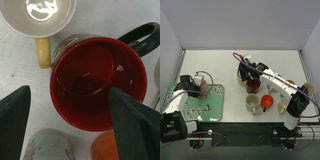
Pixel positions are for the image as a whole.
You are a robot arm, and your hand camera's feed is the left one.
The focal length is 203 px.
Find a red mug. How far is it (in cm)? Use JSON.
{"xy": [97, 80], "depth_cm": 31.5}
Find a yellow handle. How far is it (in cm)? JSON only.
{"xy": [43, 52], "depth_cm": 21.8}
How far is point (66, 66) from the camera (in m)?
0.30
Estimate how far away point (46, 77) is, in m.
0.32
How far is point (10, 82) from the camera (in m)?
0.31
